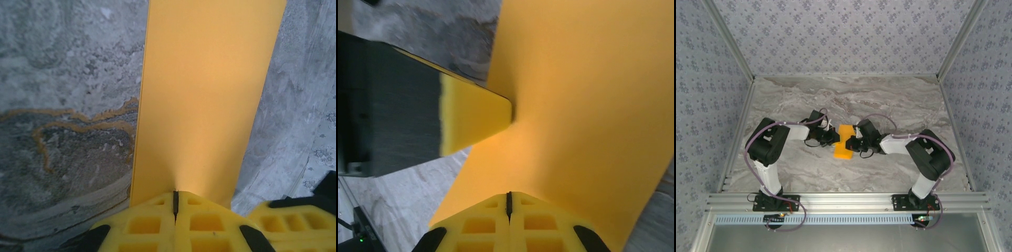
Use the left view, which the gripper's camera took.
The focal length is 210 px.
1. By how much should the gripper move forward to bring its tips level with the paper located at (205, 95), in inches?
Approximately 0.6 inches.
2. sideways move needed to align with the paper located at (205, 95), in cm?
Approximately 1.3 centimetres right.
